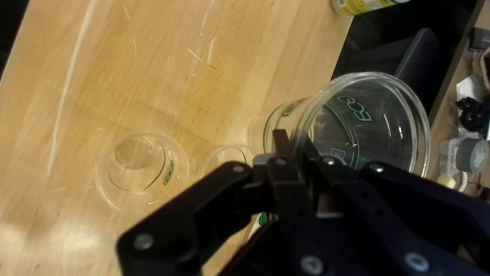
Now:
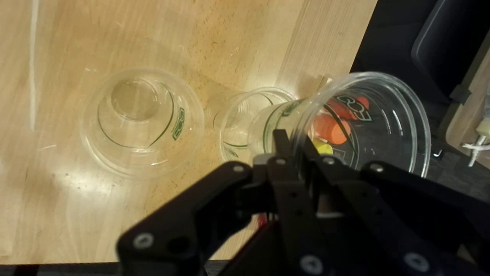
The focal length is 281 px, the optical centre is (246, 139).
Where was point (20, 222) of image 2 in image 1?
[22, 256]
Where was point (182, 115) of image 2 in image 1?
[171, 165]
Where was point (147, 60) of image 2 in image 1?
[146, 122]
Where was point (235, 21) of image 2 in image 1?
[217, 94]
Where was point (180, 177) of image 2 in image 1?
hidden
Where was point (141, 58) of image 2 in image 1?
[142, 120]
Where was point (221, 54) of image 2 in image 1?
[205, 118]
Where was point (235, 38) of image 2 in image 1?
[217, 107]
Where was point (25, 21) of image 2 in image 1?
[57, 92]
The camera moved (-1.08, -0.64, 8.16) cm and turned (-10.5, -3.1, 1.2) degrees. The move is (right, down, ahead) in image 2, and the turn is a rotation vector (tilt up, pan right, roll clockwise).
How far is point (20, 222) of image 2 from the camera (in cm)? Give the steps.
Match in image 1: (22, 256)
Lens distortion: small
Without the rotation = (22, 256) rotated by (10.5, 3.1, -1.2) degrees = (59, 200)
Parallax in x = 59 - 20 = 39 px
Pixels from centre = 59 - 246 = -187 px
Depth = (focal length · move right - pixels from centre · move ahead) / parallax = (281 · (-1.08) - (-187) · 8.16) / 39 = (-303.48 - (-1525.92)) / 39 = 1222.44 / 39 = 31.3 cm
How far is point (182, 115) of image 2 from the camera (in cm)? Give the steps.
Match in image 1: (171, 165)
Lens distortion: small
Without the rotation = (171, 165) rotated by (10.5, 3.1, -1.2) degrees = (187, 115)
Parallax in x = 187 - 182 = 5 px, too small to triangulate
Estimated depth ≈ 35.1 cm
